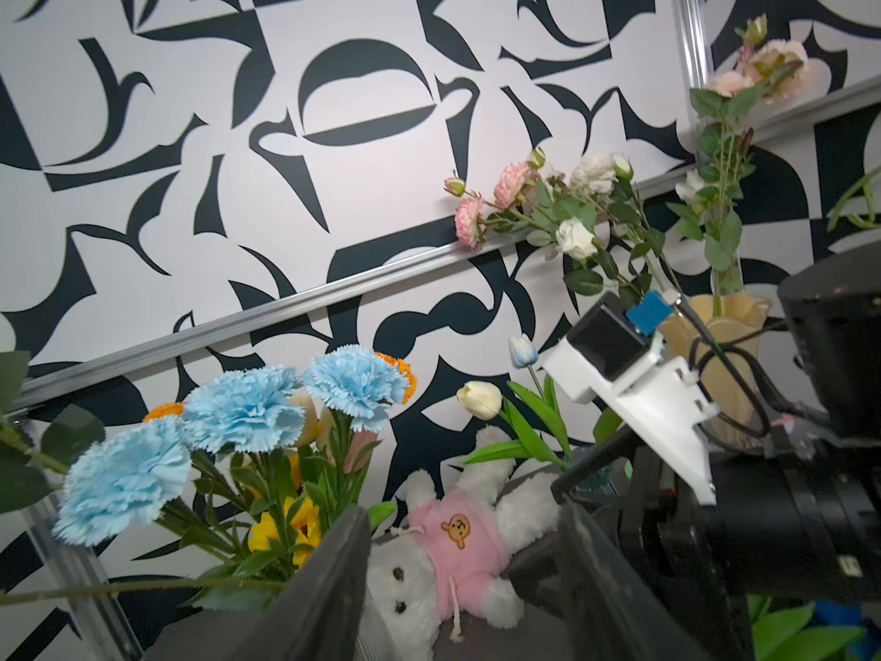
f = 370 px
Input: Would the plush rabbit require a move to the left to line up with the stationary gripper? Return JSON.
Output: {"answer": false}
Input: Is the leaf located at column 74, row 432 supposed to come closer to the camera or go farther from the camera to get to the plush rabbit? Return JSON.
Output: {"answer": "farther"}
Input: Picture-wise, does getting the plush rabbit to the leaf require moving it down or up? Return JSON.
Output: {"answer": "up"}
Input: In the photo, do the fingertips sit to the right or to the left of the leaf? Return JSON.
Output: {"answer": "right"}
